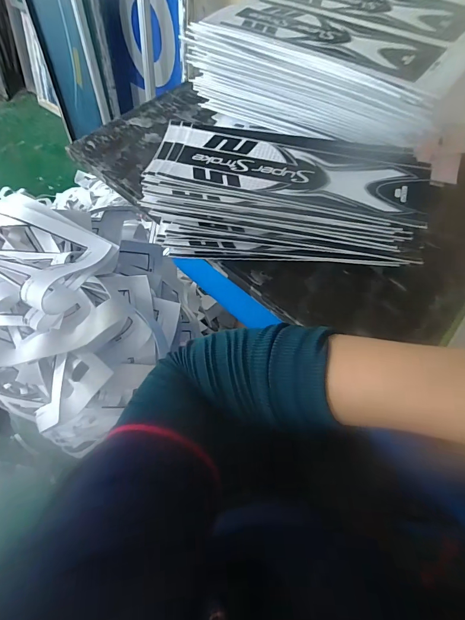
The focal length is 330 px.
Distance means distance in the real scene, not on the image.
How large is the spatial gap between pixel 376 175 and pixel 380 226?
6.1 centimetres

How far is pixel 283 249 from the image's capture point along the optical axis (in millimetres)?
370

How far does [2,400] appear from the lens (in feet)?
1.877

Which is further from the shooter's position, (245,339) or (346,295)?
(346,295)

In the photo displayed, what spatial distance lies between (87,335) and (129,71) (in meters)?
1.745

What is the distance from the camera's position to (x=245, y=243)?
1.228ft

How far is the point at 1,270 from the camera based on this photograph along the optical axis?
47.7cm

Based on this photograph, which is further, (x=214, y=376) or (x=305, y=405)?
(x=214, y=376)

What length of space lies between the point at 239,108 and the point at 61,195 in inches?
73.33

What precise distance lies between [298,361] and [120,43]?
1960 mm

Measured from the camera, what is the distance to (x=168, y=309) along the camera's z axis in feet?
1.742

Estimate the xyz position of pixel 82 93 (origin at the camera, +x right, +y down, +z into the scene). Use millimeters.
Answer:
(-837, -1207, 1851)

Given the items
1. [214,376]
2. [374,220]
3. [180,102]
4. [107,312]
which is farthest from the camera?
[180,102]

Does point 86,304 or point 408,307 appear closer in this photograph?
point 408,307

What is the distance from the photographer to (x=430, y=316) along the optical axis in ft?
1.133

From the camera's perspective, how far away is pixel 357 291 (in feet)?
1.195

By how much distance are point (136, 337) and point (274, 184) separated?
12.24 inches

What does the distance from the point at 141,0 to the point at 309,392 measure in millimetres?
1678

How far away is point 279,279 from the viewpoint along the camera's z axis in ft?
1.226

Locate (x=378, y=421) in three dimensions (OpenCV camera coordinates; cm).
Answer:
(8.4, 6.5, 19.2)

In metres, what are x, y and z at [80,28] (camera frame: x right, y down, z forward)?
(-0.672, -1.250, 1.474)

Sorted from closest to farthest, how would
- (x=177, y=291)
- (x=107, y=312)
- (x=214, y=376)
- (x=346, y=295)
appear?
1. (x=214, y=376)
2. (x=346, y=295)
3. (x=107, y=312)
4. (x=177, y=291)

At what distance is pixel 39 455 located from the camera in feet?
3.830
